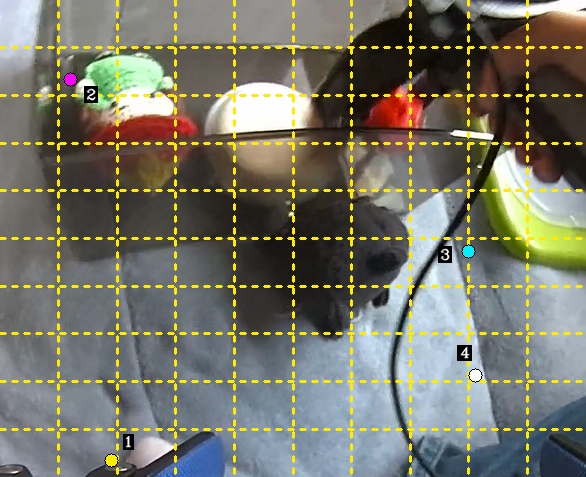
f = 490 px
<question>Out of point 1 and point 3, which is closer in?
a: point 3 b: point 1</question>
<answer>b: point 1</answer>
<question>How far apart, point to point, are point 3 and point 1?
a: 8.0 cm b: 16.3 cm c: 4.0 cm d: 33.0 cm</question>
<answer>d: 33.0 cm</answer>
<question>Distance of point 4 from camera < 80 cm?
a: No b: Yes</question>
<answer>b: Yes</answer>
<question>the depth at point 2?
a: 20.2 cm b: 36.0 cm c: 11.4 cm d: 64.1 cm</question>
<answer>b: 36.0 cm</answer>
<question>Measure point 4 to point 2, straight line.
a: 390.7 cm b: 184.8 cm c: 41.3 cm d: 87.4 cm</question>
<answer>c: 41.3 cm</answer>
